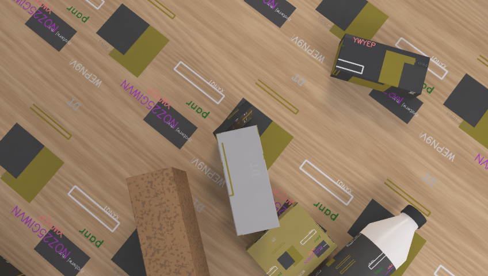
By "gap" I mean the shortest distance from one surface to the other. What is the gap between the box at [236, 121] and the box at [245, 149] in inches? roughly 0.2 inches
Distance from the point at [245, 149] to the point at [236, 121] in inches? roughly 3.5 inches
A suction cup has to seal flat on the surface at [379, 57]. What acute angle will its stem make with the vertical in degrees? roughly 0 degrees
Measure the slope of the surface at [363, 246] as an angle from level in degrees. roughly 45 degrees
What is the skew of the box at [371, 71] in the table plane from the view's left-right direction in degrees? roughly 17 degrees
